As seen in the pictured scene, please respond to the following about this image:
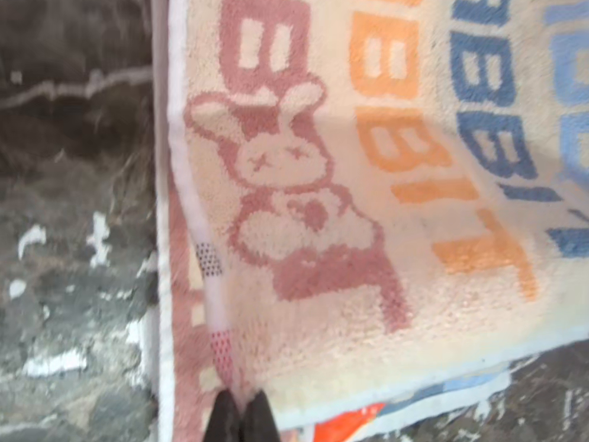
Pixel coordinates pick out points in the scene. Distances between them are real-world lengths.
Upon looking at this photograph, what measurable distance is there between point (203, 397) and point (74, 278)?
0.268 feet

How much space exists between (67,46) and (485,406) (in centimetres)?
34.3

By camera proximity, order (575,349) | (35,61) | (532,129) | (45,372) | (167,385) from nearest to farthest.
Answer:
(35,61) < (45,372) < (167,385) < (532,129) < (575,349)

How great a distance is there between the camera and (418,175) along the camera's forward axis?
16.4 cm

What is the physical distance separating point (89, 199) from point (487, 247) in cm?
14.7

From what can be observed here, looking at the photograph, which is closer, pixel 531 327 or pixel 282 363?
pixel 282 363

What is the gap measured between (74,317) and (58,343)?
0.038ft

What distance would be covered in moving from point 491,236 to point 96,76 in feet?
0.51

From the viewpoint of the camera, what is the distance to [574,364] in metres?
0.38

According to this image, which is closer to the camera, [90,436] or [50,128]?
[50,128]

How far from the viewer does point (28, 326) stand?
0.482 ft

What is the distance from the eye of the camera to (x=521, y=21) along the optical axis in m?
0.21

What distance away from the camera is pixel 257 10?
142 mm

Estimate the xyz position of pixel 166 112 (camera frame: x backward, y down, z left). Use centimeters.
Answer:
(-15.4, -4.1, 5.3)

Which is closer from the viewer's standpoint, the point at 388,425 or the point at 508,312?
the point at 508,312

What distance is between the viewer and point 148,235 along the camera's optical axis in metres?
0.16

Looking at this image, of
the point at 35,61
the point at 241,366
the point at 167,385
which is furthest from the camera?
the point at 167,385

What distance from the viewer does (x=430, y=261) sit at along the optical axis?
134mm

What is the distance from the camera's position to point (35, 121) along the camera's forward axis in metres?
0.13

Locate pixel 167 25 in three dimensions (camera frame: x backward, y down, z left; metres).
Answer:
(-0.146, -0.072, 0.050)

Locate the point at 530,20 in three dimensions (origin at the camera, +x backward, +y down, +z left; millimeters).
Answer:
(-217, -97, -119)

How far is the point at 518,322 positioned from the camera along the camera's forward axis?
0.498ft

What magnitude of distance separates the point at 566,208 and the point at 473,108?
0.06 meters
